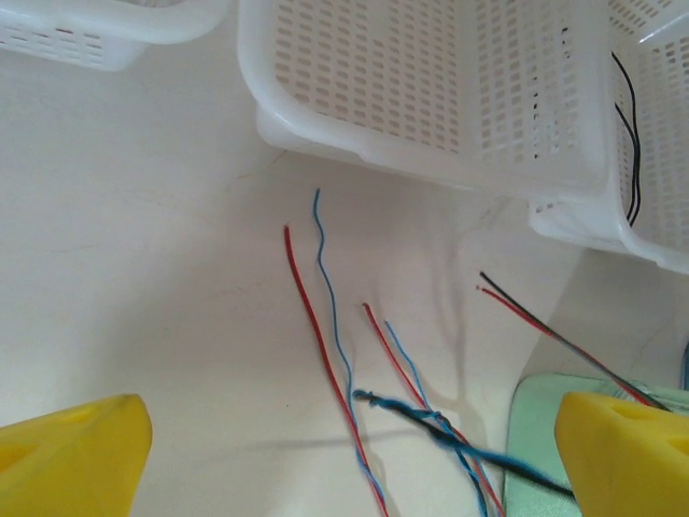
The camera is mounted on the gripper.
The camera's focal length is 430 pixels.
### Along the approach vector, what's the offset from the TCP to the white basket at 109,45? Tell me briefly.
About 154 millimetres.

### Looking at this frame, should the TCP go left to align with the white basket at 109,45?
yes

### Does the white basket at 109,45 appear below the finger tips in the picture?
No.

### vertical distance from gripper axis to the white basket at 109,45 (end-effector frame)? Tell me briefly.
77 millimetres up relative to the gripper axis.

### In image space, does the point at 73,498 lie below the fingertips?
Yes.

